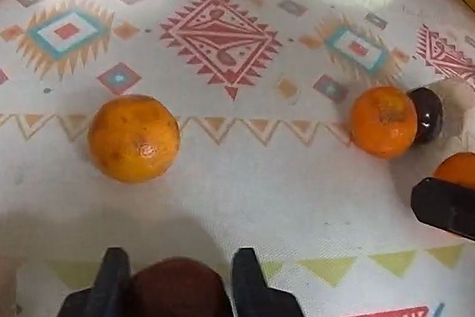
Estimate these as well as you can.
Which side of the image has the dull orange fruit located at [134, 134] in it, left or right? left
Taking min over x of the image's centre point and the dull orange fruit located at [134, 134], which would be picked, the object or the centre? the object
